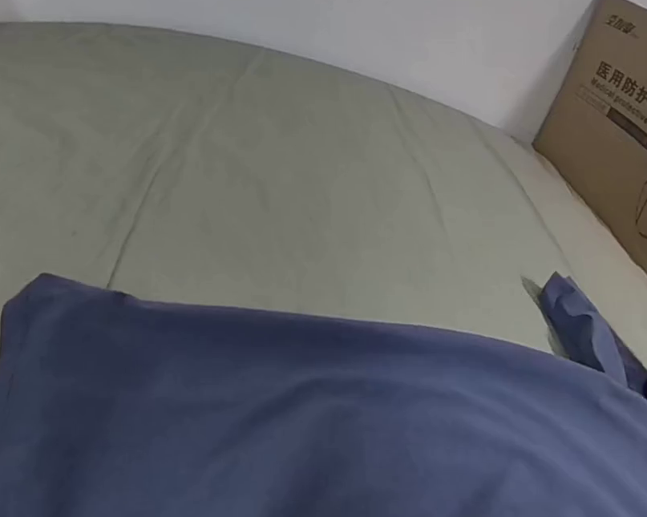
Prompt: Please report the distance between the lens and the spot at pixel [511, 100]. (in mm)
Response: ~1126 millimetres

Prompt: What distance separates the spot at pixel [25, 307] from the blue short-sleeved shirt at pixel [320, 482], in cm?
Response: ~18.0 centimetres

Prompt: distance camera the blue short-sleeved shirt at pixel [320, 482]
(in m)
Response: ~0.198 metres

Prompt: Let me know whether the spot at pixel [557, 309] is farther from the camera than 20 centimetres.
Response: yes

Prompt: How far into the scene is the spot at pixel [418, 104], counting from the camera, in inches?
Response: ~37.0 inches

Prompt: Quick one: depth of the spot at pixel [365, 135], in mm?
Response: ~624 millimetres

